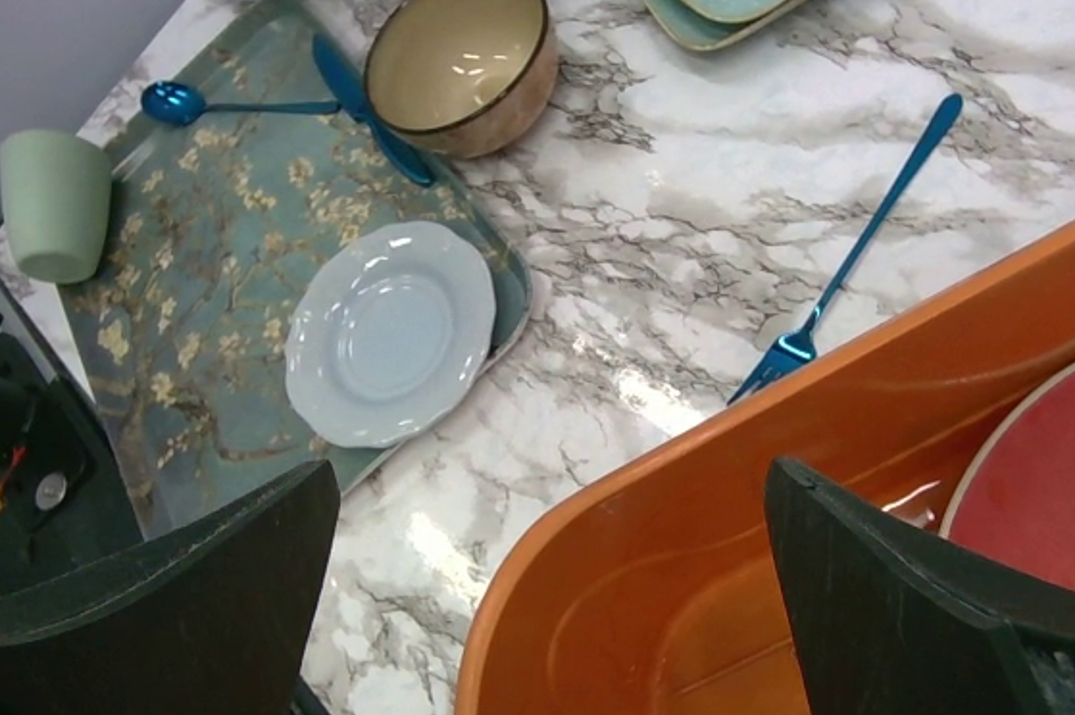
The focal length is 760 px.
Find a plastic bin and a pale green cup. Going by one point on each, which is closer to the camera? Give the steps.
Plastic bin: at (631, 690), depth ≈ 30.8 cm
Pale green cup: at (54, 173), depth ≈ 59.5 cm
Depths: 30.8 < 59.5
Closer: plastic bin
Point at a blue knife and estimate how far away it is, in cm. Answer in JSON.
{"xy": [335, 68], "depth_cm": 59.4}
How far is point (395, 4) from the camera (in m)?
0.607
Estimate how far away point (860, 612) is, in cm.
9.9
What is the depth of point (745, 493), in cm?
26.4
